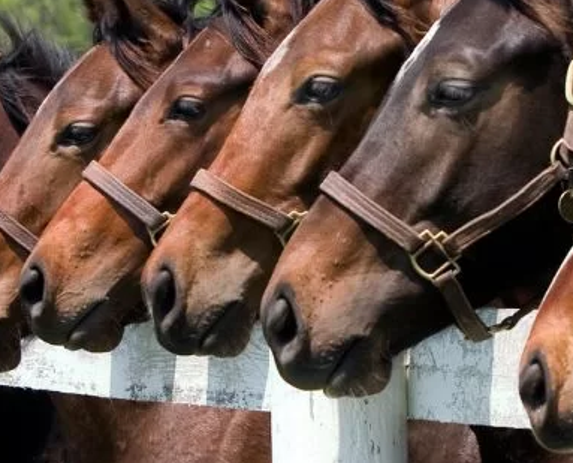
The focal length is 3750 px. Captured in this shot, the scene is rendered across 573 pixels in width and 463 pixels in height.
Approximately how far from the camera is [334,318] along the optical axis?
7.50m

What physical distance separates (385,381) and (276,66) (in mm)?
1609

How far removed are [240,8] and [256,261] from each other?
1532 millimetres

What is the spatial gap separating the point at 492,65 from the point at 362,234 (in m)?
0.54

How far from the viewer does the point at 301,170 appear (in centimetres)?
870

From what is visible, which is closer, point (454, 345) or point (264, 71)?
point (454, 345)

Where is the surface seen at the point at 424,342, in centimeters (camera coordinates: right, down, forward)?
(28, 23, 771)

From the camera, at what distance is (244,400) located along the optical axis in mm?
8112

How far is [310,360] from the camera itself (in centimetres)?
735

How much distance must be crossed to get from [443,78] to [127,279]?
66.4 inches

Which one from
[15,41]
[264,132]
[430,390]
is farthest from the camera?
[15,41]

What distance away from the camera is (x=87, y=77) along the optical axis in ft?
35.6

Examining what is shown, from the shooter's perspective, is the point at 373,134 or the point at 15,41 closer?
the point at 373,134

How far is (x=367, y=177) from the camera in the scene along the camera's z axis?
7.87 metres

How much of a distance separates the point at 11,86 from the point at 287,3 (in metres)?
2.32

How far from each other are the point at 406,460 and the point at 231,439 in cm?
340

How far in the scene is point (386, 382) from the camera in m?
7.42

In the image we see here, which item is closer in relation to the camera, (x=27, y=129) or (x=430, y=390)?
(x=430, y=390)

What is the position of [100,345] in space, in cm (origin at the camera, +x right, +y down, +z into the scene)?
(-46, 28, 932)

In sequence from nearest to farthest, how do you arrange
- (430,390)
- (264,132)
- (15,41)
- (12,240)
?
(430,390), (264,132), (12,240), (15,41)

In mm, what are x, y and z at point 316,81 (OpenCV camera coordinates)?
(70, -350, 8756)

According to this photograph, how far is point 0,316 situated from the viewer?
10.0 meters

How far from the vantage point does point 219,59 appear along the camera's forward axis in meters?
10.0
